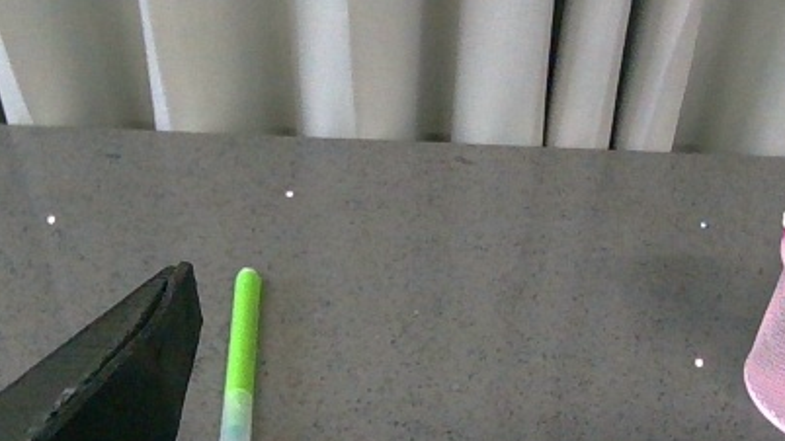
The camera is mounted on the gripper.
Input: Looking down from my wrist, is the green marker off to my left? Return JSON.
Output: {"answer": true}
Input: The green marker: how far in front of the fingers, along the direction the hand points in cm? Return JSON.
Output: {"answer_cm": 23.4}
Input: For the gripper to line up with the green marker, what vertical move in the gripper frame is needed in cm? Return JSON. Count up as positive.
Output: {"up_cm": -25.7}
